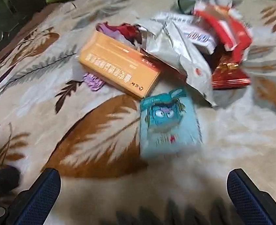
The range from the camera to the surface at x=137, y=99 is 10 inches.
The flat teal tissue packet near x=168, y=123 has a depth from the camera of 7 inches.
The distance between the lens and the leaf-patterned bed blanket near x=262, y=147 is 6 inches.
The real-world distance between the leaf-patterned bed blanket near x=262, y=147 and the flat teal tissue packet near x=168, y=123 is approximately 4 inches.
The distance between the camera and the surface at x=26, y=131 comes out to 10 inches.
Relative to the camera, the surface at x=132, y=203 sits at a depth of 6 inches.
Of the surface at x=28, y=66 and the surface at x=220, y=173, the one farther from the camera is the surface at x=28, y=66.
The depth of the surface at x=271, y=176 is 6 inches.
